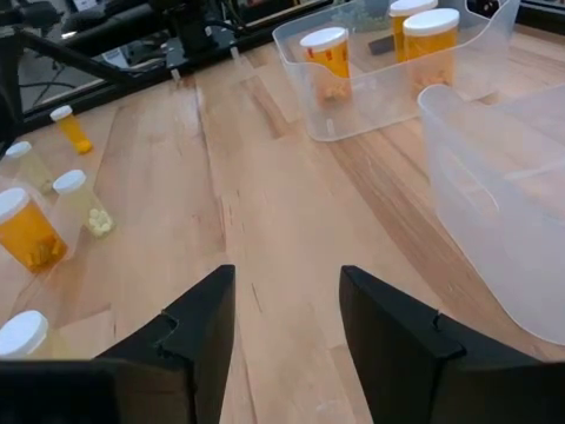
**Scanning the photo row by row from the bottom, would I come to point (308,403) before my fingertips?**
Yes.

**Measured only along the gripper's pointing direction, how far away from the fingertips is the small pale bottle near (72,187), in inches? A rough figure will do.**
Estimated 8 inches.

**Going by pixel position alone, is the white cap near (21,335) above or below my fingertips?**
In the picture, the white cap near (21,335) is below the fingertips.

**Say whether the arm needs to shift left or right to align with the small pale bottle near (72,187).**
My answer: left.

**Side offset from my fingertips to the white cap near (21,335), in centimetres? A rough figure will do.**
13 centimetres left.

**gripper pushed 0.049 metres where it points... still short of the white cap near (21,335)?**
yes

